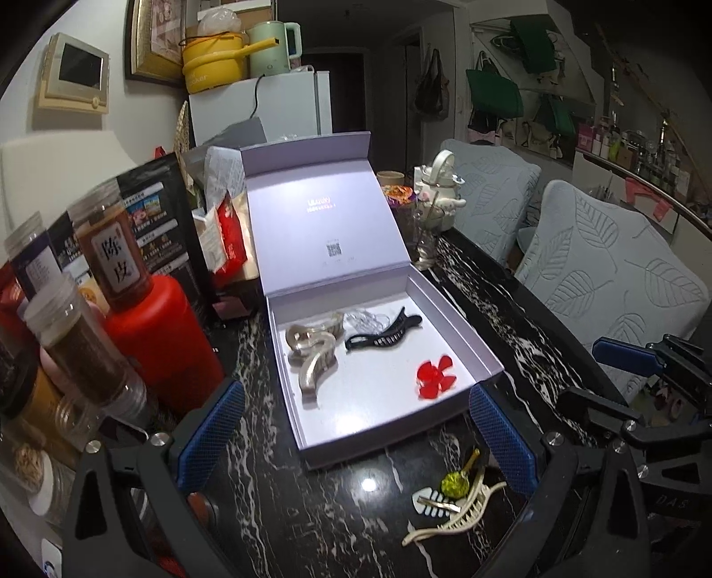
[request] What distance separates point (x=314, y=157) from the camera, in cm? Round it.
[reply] 42 centimetres
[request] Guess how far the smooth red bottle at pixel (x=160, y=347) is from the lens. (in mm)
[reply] 213 millimetres
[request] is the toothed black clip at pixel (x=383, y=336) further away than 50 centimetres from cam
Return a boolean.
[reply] False
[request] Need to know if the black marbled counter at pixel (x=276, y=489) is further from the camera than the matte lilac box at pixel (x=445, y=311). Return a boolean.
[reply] False
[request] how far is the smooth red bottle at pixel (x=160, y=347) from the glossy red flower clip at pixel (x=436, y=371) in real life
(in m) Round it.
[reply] 0.29 metres
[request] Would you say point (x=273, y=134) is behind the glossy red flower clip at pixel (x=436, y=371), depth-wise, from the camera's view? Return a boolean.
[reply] True
